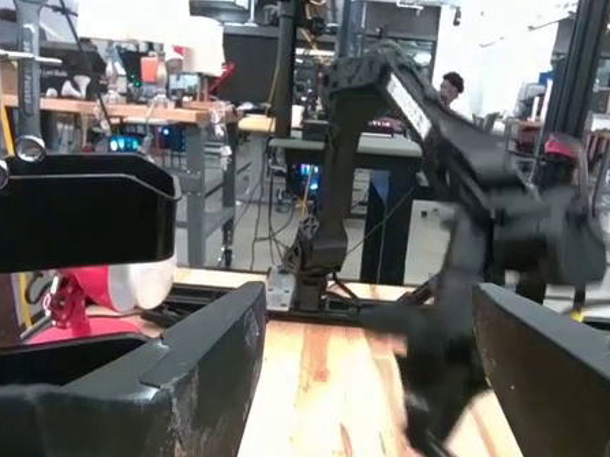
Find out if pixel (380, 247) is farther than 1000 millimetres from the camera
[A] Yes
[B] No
A
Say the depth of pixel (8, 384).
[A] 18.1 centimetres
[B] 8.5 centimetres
A
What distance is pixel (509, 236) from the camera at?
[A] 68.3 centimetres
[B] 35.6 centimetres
B
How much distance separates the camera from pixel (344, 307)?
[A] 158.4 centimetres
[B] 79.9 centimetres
B
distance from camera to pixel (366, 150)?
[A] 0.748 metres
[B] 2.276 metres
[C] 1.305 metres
C
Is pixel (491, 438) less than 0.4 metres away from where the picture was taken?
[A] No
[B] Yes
A
